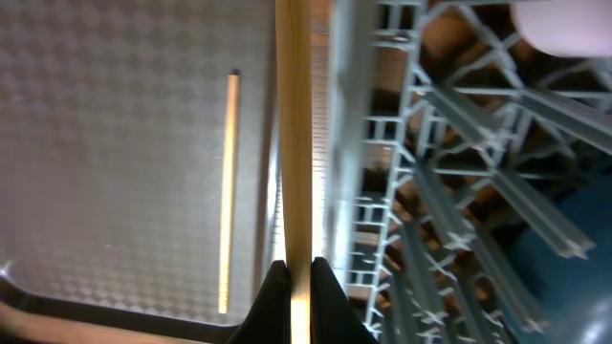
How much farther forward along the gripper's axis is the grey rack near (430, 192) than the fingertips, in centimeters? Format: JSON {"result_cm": 9}
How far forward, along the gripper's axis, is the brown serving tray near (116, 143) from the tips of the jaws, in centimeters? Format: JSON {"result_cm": 16}
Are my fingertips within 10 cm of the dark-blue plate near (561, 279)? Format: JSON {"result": false}
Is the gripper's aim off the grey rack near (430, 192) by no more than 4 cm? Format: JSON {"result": false}
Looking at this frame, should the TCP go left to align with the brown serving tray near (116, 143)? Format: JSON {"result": true}
